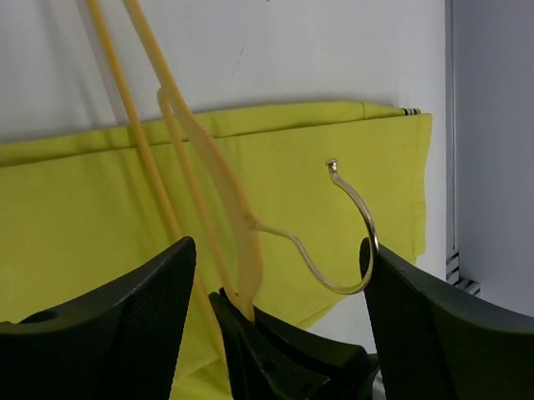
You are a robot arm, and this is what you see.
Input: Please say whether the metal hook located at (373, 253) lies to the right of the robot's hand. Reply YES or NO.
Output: YES.
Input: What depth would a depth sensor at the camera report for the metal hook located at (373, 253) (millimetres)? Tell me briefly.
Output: Close to 130mm.
